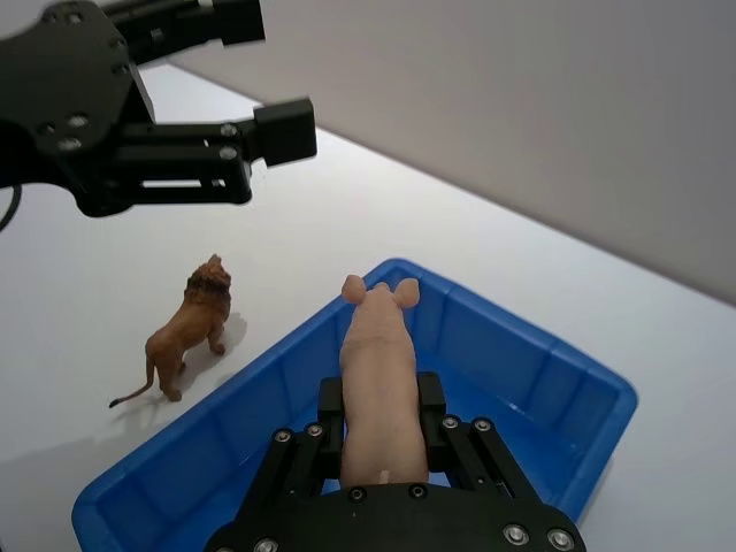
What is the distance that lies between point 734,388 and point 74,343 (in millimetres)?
510

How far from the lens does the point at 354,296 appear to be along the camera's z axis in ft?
0.62

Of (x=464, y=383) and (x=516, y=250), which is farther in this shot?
(x=516, y=250)

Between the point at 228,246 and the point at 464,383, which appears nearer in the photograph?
the point at 464,383

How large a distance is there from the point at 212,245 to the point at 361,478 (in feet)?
1.17

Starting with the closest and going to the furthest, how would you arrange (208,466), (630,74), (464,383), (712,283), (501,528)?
(501,528), (208,466), (464,383), (630,74), (712,283)

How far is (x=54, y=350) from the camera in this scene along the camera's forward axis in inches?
13.99

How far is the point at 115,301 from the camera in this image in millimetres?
393

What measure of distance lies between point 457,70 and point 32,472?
1.629 ft

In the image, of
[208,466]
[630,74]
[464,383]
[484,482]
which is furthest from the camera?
[630,74]

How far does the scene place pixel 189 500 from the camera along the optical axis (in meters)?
0.26

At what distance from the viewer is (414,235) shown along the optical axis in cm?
46.2

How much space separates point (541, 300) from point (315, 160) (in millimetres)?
319

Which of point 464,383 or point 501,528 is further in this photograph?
point 464,383

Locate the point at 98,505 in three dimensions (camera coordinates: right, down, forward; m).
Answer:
(-0.122, 0.105, 0.205)

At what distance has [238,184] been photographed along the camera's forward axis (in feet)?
0.45

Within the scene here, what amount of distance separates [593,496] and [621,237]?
0.27m

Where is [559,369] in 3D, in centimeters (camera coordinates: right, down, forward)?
(11.7, 5.6, 27.2)

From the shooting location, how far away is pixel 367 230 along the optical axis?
0.47 metres

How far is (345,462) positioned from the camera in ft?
0.47

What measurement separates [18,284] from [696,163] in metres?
0.60

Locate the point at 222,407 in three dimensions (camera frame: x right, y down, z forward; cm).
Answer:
(-7.8, 7.2, 24.7)

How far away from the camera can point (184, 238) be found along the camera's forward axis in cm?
45.6
